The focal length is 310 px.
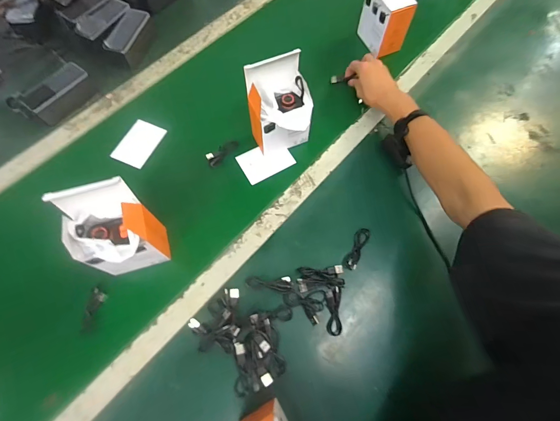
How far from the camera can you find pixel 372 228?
1.762 feet

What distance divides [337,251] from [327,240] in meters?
0.026

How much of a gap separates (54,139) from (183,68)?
30.5 centimetres

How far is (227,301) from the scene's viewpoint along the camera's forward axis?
1.582 ft

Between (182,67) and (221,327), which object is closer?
(221,327)

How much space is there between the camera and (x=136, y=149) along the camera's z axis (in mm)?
611

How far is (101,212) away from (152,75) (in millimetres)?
393

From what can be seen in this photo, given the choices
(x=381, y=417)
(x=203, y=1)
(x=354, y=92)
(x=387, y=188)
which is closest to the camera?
(x=381, y=417)

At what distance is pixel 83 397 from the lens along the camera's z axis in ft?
1.419

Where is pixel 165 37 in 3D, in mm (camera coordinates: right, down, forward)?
(-284, -429, 759)

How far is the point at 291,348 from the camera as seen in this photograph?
46.5 centimetres

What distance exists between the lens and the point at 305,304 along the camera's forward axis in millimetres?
487

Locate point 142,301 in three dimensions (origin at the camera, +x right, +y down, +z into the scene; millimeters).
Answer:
(-277, 184, 618)

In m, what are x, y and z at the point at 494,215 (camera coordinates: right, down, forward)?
(0.243, 0.006, 0.347)

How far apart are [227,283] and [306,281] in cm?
12.8

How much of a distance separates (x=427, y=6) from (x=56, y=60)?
3.263ft

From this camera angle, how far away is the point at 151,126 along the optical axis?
24.79 inches

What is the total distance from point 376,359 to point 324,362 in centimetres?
7.7

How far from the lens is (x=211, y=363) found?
0.450 m

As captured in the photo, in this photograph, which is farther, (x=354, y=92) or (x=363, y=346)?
(x=354, y=92)

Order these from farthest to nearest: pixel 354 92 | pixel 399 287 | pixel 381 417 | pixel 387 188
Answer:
pixel 354 92, pixel 387 188, pixel 399 287, pixel 381 417

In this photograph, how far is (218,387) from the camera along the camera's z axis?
441mm
